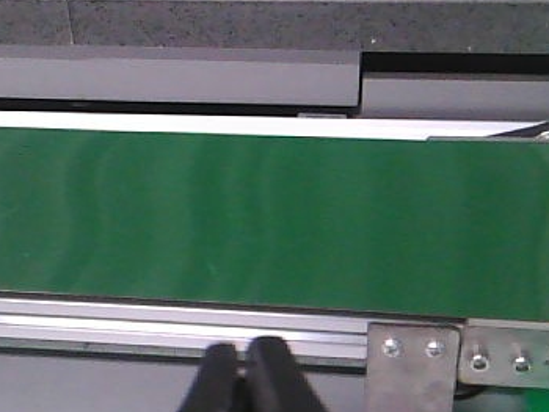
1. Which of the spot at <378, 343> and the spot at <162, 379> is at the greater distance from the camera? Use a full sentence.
Between the spot at <162, 379> and the spot at <378, 343>, the one that lies farther from the camera is the spot at <162, 379>.
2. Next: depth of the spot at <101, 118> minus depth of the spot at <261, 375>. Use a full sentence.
Along the optical axis, the spot at <101, 118> is offset behind the spot at <261, 375> by 20.1 inches.
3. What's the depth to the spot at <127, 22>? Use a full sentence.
The distance from the camera to the spot at <127, 22> comes out to 22.5 inches.
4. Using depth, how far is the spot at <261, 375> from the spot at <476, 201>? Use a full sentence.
A straight line from the spot at <261, 375> to the spot at <476, 201> would be 11.0 inches long.
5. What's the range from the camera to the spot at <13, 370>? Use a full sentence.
The distance from the camera to the spot at <13, 370> comes out to 14.3 inches.
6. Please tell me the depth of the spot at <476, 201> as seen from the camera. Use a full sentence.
The distance from the camera to the spot at <476, 201> comes out to 14.2 inches.
